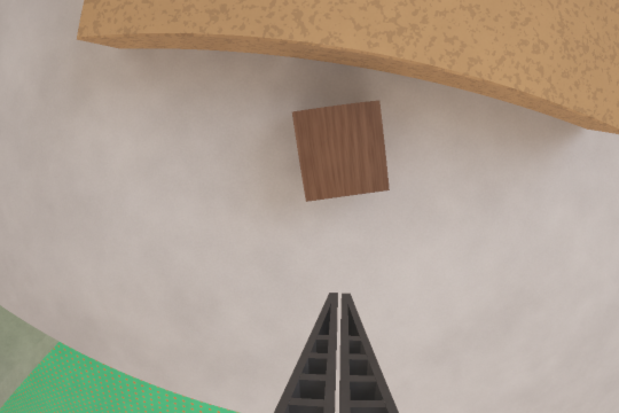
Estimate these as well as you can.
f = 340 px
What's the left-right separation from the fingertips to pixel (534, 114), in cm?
9 centimetres right
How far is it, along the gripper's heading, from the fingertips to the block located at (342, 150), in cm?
3 centimetres
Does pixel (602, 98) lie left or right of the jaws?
Right
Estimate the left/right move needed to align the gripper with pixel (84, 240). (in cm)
14 centimetres left
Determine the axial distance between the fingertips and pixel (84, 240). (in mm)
48 millimetres
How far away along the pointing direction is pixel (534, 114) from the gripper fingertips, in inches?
2 inches
